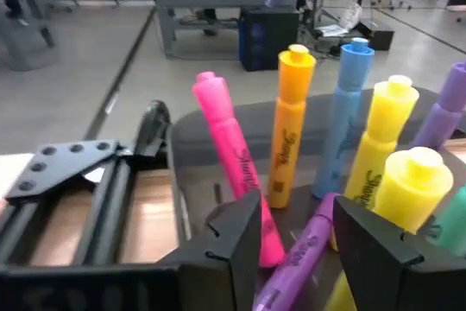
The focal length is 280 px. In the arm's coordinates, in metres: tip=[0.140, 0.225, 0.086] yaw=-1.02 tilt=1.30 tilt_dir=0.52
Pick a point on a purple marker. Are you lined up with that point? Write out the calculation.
Purple marker: pixel (277, 295)
Spot straight below the gripper: (281, 289)
Gap right in the image: about -0.002 m
Gap up in the image: about -0.003 m
Image right, in the arm's axes = (cos(yaw), sin(yaw)) = (cos(-1.02), sin(-1.02)) = (0.523, -0.852)
Image up, in the arm's axes = (-sin(yaw), cos(yaw)) = (0.852, 0.523)
Move = gap right * image right + gap up * image up = -0.002 * (0.523, -0.852) + (-0.003) * (0.852, 0.523) = (-0.004, 0.000) m
Goal = tip + move = (0.140, 0.225) + (-0.004, 0.000) = (0.136, 0.225) m
Length of the move = sqrt((-0.004)^2 + 0.000^2) = 0.004 m
Lined up (within 0.02 m)? 0.004 < 0.02, so yes
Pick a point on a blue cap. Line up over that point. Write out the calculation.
Blue cap: pixel (355, 57)
Spot straight below the gripper: (281, 289)
Gap right in the image: about 0.032 m
Gap up in the image: about 0.079 m
Image right, in the arm's axes = (cos(yaw), sin(yaw)) = (cos(-1.02), sin(-1.02)) = (0.523, -0.852)
Image up, in the arm's axes = (-sin(yaw), cos(yaw)) = (0.852, 0.523)
Move = gap right * image right + gap up * image up = 0.032 * (0.523, -0.852) + 0.079 * (0.852, 0.523) = (0.084, 0.014) m
Goal = tip + move = (0.140, 0.225) + (0.084, 0.014) = (0.224, 0.239) m
Length of the move = sqrt(0.084^2 + 0.014^2) = 0.085 m
Lined up before the move (within 0.02 m)? 0.085 >= 0.02, so no
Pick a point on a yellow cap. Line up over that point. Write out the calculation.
Yellow cap: pixel (297, 67)
Spot straight below the gripper: (281, 289)
Gap right in the image: about -0.001 m
Gap up in the image: about 0.065 m
Image right, in the arm's axes = (cos(yaw), sin(yaw)) = (cos(-1.02), sin(-1.02)) = (0.523, -0.852)
Image up, in the arm's axes = (-sin(yaw), cos(yaw)) = (0.852, 0.523)
Move = gap right * image right + gap up * image up = -0.001 * (0.523, -0.852) + 0.065 * (0.852, 0.523) = (0.055, 0.035) m
Goal = tip + move = (0.140, 0.225) + (0.055, 0.035) = (0.195, 0.260) m
Length of the move = sqrt(0.055^2 + 0.035^2) = 0.065 m
Lined up before the move (within 0.02 m)? 0.065 >= 0.02, so no
